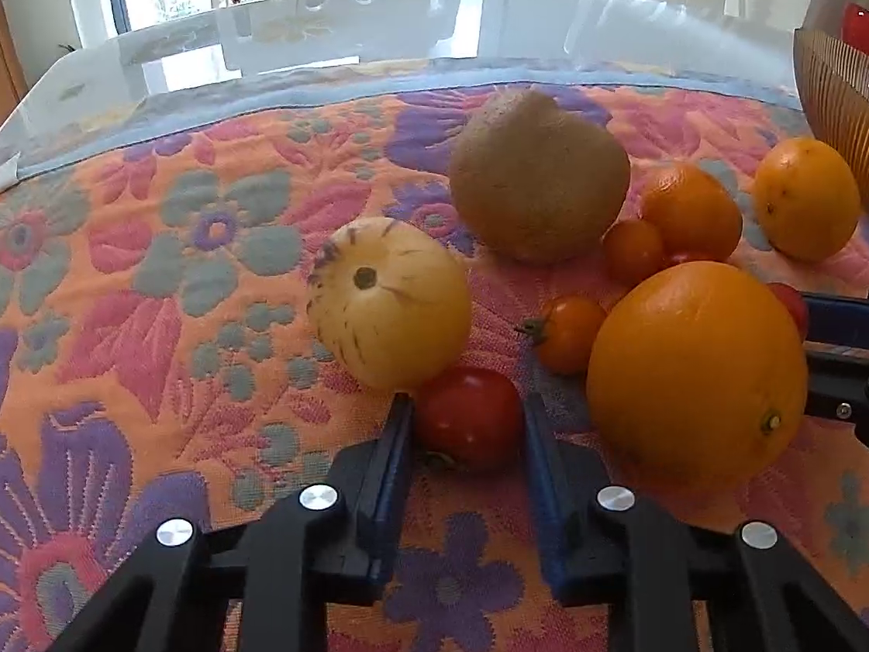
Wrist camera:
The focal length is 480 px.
Q: If I drag the large orange @ x=698, y=374 straight toward the yellow striped melon, which way does it move in the image, left or right?
A: left
Q: Poking the large orange @ x=698, y=374 so it drifts away from the yellow striped melon: right or left side, as the camera sees it?
A: left
